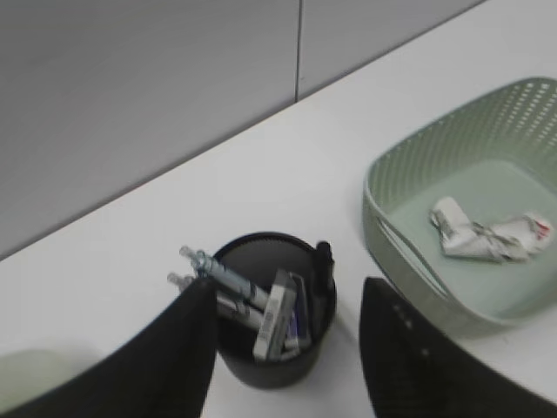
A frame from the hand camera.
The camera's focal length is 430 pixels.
am I lined up on the pen holder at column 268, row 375 to within 43mm Answer: nope
What's the along-axis gap between the gripper tips and the pen holder? Tell me briefly. Answer: 89mm in the pointing direction.
Left or right of the claw is the waste paper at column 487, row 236? Answer in a sentence. Answer: Pretty sure it's right.
I need the approach-axis distance from the fingertips to the waste paper. Answer in a sentence. Answer: I'd say 213mm.
